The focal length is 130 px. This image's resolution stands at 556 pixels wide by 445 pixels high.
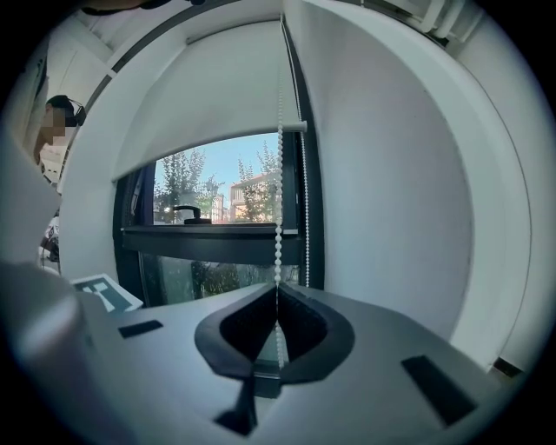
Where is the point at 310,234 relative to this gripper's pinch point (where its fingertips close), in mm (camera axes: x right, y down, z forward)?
(67, -27, 134)

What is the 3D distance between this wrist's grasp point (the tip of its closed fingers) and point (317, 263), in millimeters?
156

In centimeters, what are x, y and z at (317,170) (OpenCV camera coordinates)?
(7.9, -10.0, 24.8)

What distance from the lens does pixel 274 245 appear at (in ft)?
0.98

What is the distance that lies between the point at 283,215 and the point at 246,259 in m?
0.14

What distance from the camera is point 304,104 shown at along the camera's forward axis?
0.26 metres

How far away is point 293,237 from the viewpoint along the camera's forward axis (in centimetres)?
29.8

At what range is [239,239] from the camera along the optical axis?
12.03 inches

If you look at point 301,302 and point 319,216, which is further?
point 319,216

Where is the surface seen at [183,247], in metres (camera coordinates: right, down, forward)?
(-0.269, 0.076, 0.322)

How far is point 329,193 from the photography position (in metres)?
0.21

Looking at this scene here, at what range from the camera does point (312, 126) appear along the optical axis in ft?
0.84

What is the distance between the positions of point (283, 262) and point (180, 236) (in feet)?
0.97

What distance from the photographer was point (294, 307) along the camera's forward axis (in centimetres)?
7.9

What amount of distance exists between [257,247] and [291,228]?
92mm

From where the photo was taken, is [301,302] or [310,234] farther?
[310,234]

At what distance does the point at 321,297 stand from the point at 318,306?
0.01m

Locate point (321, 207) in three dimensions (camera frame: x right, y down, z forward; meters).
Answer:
(0.081, -0.025, 0.242)

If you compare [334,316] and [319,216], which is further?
[319,216]

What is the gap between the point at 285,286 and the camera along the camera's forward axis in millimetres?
97

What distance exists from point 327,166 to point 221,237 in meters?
0.28

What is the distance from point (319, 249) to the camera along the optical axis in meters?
0.24

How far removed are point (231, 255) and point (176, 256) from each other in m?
0.19

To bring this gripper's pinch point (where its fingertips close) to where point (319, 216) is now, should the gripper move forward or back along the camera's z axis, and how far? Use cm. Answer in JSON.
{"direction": "forward", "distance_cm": 13.5}
